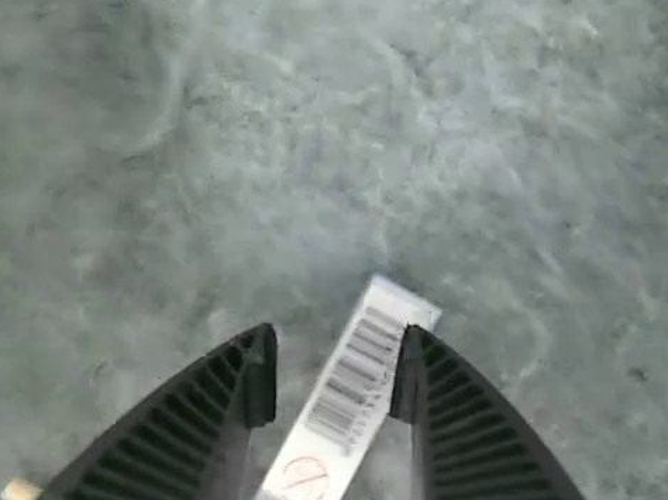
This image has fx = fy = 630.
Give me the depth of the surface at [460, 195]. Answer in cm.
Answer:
Approximately 14.3 cm.
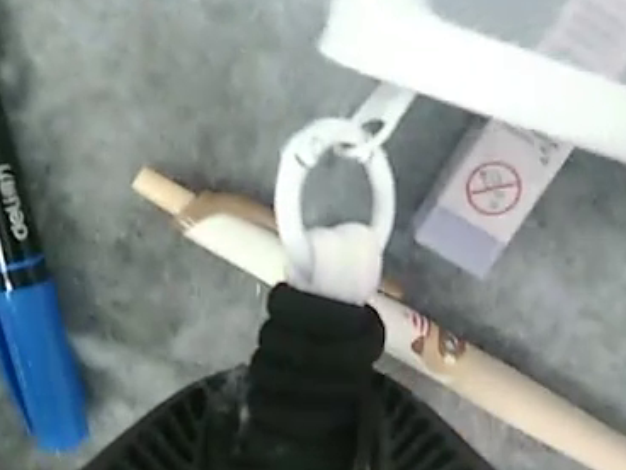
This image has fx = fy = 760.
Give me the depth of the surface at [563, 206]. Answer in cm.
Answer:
Approximately 15.6 cm.
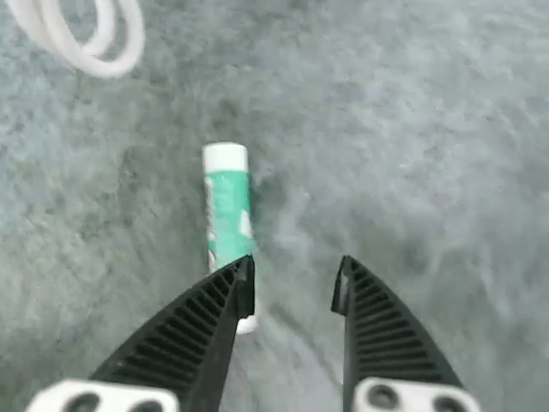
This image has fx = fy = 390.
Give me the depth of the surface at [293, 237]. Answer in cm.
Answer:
Approximately 18.6 cm.
